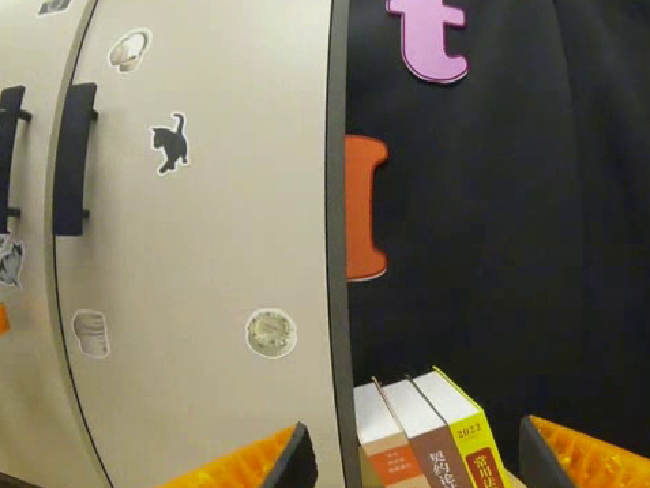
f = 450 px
Estimate how far from the lens the point at x=613, y=345 is. I need it in cm. A rough figure will do.
Answer: 86 cm
Can you tell how far the shoe cabinet @ x=188, y=171 is from the camera, in cm? A rough figure will do.
Answer: 35 cm
I need the actual distance from the point at x=98, y=368 to the shoe cabinet @ x=188, y=171, not the on-screen one. I need it in cm. A rough figure will do.
Answer: 22 cm
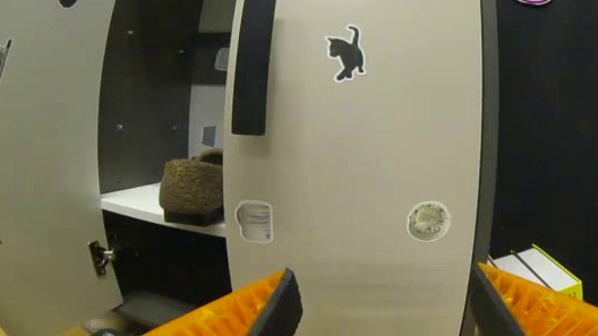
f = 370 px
Estimate how far from the lens the brown shoe @ x=191, y=189 is. I need it in cm. A rough figure will do.
Answer: 42 cm
Can you tell how far the point at x=573, y=84 is from the camera, in cm? A rough figure will do.
Answer: 75 cm
I need the actual distance from the point at x=241, y=204 to the point at x=573, y=84, not the on-screen one. I need it in cm. A rough figure will do.
Answer: 92 cm
